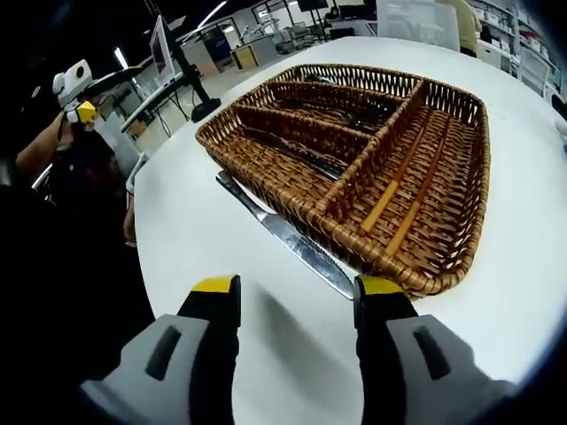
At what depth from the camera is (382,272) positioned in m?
0.088

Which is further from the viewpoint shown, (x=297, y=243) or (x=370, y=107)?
(x=370, y=107)

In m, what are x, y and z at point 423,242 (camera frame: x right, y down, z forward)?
(0.100, 0.034, 0.116)

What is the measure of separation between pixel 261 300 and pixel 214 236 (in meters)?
0.091

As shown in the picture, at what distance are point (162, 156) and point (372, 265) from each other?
1.724ft

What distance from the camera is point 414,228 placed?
0.124 meters

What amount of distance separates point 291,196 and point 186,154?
327 millimetres

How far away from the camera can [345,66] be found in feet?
0.828

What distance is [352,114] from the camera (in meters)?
0.228

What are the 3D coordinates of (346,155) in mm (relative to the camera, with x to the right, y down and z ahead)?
(53, -42, 176)

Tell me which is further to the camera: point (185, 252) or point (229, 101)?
point (229, 101)

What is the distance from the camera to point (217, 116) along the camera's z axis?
275 millimetres

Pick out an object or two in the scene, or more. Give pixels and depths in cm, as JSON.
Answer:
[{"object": "tray", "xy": [425, 282], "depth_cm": 6.6}, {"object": "stand", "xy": [195, 82], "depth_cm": 57.7}, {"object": "knife", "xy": [285, 239], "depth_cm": 16.1}]

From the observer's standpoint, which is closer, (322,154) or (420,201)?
(420,201)

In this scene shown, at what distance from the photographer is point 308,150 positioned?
215 millimetres

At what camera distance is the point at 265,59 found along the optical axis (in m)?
3.938

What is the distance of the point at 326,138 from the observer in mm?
182

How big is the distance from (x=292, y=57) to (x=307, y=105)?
0.546 meters
